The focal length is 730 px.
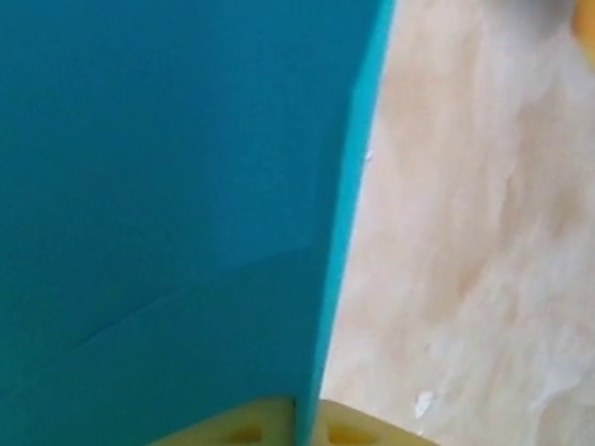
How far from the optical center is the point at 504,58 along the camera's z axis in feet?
0.569

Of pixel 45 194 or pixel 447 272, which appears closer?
pixel 45 194

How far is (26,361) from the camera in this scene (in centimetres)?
9.0

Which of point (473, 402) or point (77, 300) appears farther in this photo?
point (473, 402)

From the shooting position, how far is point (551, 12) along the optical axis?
0.189m

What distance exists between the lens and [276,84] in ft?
0.340

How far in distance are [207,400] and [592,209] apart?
0.593ft

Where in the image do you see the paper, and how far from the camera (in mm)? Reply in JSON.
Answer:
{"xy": [116, 34], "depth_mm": 88}

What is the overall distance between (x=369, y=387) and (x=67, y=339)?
7.9 cm

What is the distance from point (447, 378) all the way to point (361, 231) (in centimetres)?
6.0

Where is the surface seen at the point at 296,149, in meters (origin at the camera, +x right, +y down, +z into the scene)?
(0.000, -0.011, 0.106)

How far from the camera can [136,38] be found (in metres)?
0.090

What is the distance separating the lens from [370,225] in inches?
5.66

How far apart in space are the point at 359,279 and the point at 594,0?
0.066 m

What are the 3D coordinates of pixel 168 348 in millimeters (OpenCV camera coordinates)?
(-17, 17, 100)

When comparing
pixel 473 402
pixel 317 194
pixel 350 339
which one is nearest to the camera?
pixel 317 194

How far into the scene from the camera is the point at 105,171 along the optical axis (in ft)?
0.299

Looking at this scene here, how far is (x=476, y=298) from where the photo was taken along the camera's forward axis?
0.187 metres
